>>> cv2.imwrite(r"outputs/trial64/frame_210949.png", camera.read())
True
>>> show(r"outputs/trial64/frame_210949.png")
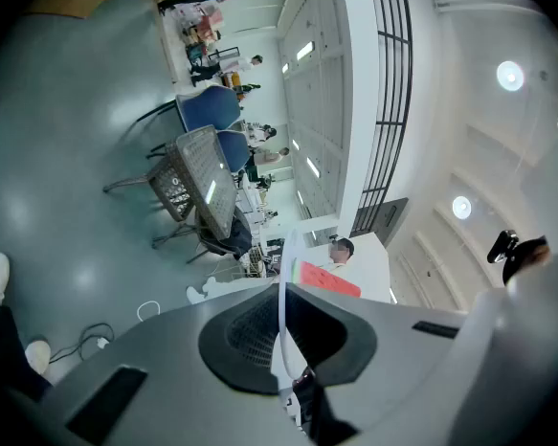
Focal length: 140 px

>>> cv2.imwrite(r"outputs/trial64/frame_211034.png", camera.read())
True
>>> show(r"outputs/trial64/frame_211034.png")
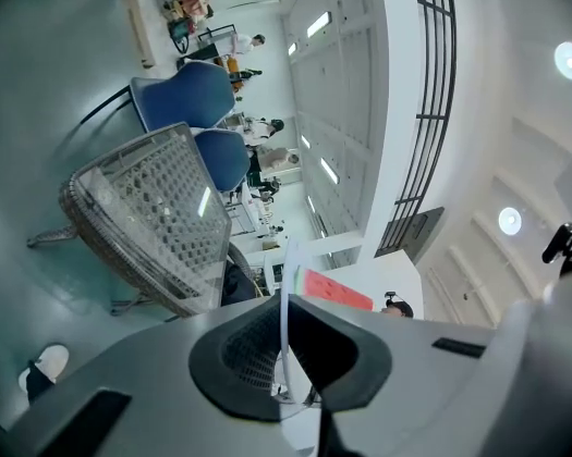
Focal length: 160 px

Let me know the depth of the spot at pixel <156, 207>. 0.37 m
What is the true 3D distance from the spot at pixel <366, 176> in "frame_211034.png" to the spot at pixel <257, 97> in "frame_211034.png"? 4.85 m
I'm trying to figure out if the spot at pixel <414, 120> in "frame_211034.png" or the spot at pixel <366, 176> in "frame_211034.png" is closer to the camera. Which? the spot at pixel <414, 120> in "frame_211034.png"
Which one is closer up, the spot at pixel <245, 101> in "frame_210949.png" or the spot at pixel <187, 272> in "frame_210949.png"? the spot at pixel <187, 272> in "frame_210949.png"
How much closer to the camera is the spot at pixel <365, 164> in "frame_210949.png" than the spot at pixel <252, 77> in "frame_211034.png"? 1.95 m
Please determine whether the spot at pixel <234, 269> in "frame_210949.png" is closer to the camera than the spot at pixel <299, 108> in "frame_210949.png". yes
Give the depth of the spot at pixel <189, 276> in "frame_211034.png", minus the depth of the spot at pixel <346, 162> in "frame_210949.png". -1.75 m
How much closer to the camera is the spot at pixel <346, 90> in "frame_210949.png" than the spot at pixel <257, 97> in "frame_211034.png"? 3.22 m
